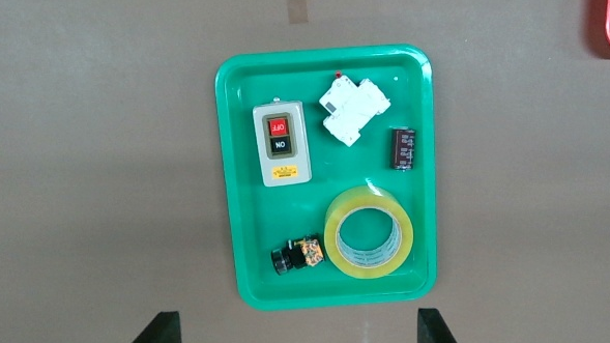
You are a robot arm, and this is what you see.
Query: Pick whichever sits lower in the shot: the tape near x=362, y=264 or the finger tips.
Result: The finger tips.
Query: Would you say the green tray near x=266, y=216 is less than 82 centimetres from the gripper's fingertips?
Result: Yes.
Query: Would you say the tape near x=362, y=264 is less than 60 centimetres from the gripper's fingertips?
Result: Yes.
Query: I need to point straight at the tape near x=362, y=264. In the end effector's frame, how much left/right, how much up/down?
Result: 5.7 centimetres right, then 9.4 centimetres down.
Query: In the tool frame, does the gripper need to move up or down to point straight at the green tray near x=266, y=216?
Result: Down.
